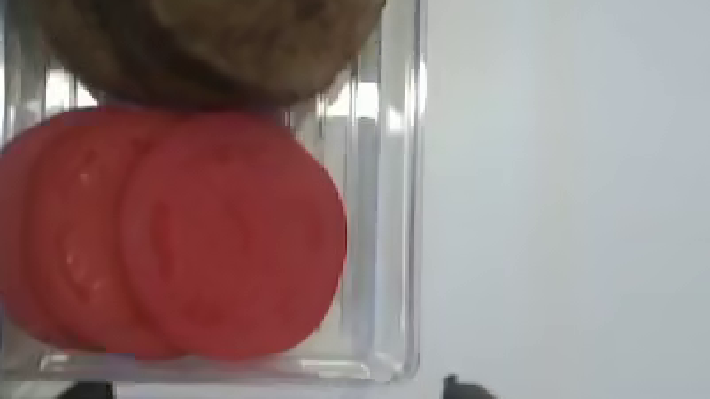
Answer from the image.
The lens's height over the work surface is 30.8 cm.
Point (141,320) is 4.1 cm above the work surface.
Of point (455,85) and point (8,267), point (455,85) is lower.
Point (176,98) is 3.3 cm above the work surface.
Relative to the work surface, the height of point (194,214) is 3.6 cm.
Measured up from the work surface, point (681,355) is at 0.0 cm.
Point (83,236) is 4.8 cm above the work surface.
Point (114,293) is 4.4 cm above the work surface.
